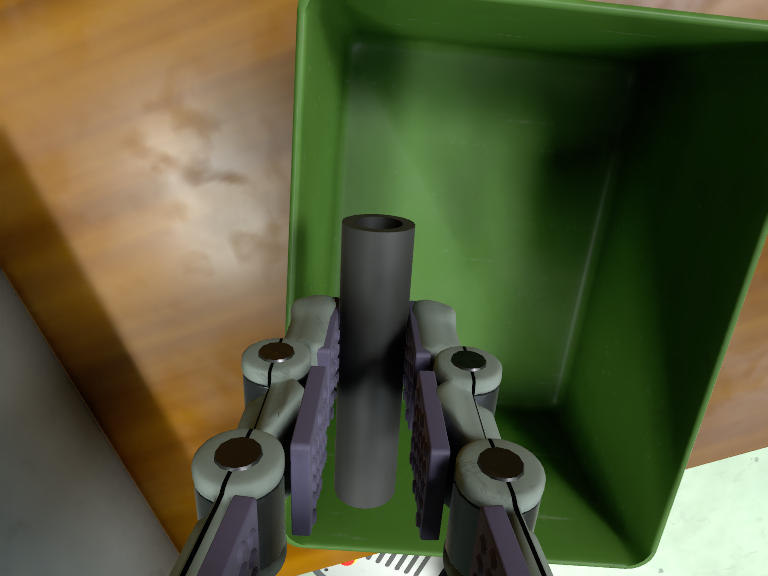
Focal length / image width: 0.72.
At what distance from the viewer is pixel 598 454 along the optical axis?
0.878ft

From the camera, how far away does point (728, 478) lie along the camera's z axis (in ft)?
4.566

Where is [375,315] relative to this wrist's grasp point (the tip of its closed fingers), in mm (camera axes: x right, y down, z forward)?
(1, -14, -3)

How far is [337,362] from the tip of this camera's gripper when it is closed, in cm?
0.9

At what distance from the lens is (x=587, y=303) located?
0.289 meters

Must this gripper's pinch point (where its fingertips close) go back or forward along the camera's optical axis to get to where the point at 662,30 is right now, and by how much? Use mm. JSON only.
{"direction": "forward", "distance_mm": 29}

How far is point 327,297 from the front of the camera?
14.7cm

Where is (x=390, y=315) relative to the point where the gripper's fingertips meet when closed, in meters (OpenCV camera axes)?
(0.005, -0.014, -0.002)

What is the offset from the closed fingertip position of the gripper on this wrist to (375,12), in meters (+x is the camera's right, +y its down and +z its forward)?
(0.000, -0.113, 0.048)

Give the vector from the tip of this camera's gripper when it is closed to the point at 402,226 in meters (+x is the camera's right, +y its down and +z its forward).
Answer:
(0.008, -0.035, -0.004)

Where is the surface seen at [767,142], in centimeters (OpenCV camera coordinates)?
(12.0, -4.6, 17.4)

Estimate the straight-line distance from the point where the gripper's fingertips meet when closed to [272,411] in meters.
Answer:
0.038

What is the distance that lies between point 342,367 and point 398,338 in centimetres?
1.7

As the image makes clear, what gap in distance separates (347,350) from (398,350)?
0.013 metres

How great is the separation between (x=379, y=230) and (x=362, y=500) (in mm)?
77

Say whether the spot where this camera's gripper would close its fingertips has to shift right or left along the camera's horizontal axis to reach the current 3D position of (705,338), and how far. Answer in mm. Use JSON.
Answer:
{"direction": "right", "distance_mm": 117}

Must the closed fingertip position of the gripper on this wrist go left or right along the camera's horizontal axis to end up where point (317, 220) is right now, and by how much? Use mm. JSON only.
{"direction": "left", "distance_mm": 23}

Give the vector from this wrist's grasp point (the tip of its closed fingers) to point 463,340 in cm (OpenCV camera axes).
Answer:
(4.6, 0.8, 16.2)

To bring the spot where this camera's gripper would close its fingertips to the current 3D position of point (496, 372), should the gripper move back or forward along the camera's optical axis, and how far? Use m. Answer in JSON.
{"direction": "back", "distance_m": 0.020}

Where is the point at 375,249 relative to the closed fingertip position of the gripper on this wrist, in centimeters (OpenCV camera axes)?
(0.1, -2.9, -0.9)
